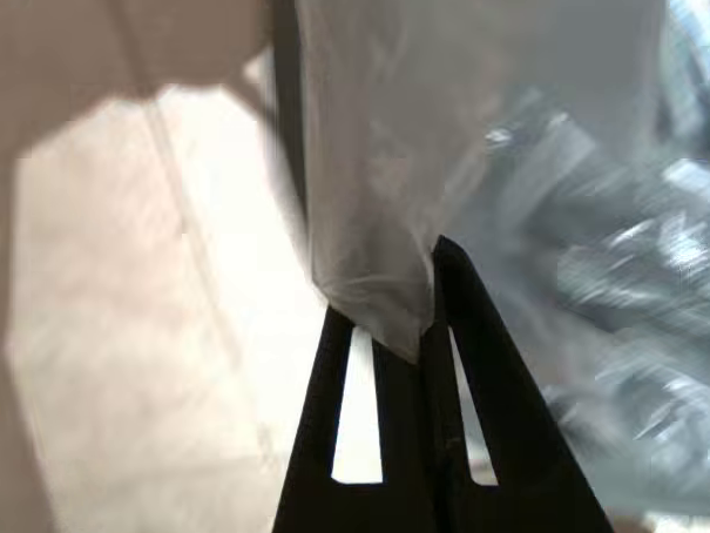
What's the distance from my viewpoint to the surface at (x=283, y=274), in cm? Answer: I'd say 51.9 cm.
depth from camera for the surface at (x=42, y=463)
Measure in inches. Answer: That's 22.7 in.
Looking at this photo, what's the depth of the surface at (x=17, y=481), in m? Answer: Maybe 0.584 m.
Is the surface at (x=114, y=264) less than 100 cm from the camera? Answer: yes
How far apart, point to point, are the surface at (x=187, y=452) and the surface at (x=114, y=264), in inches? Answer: Around 6.4 in, point to point.
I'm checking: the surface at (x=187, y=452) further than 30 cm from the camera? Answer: yes
